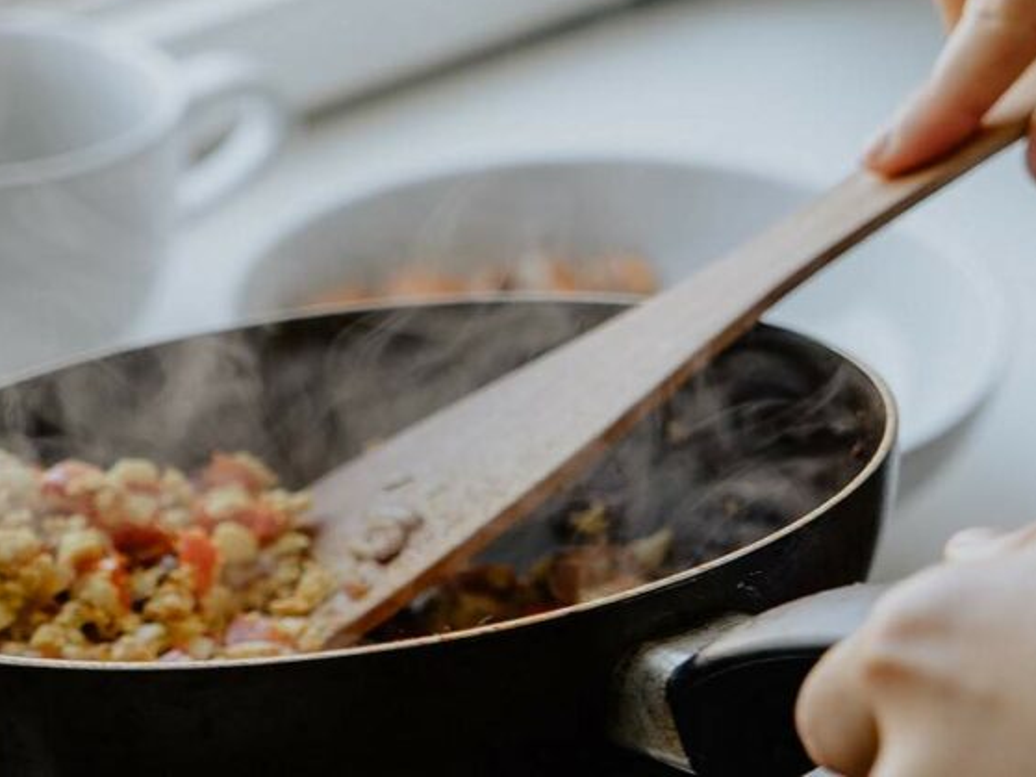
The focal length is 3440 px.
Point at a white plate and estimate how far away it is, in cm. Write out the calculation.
Pixel: (679, 232)
Edge pixels: (297, 221), (1009, 318)
Apparent span = √((1009 − 297)² + (318 − 221)²) = 719 px
Physical span ≈ 19.2 cm
Depth = focal length × physical span / apparent span = 3440 × 19.2 / 719 = 91.9 cm
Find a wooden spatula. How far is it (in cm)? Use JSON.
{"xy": [614, 375], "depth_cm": 75.4}
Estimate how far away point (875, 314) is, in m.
0.905
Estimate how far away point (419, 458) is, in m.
0.763
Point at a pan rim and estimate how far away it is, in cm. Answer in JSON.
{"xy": [353, 649], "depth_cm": 66.0}
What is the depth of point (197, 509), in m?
0.764
